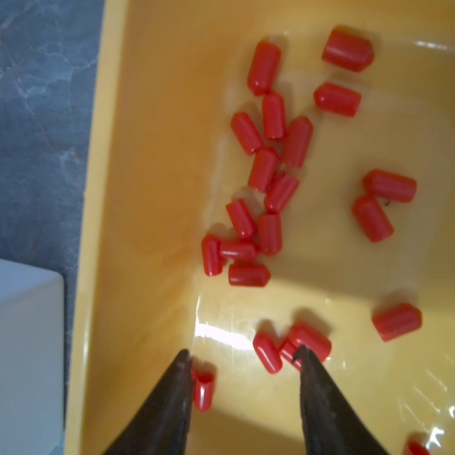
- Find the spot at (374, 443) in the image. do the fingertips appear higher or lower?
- higher
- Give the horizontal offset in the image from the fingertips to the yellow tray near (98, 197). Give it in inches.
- 1.5 inches left
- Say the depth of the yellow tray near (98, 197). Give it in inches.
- 2.6 inches
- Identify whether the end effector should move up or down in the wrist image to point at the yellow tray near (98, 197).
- up
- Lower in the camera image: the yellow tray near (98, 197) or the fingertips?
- the fingertips
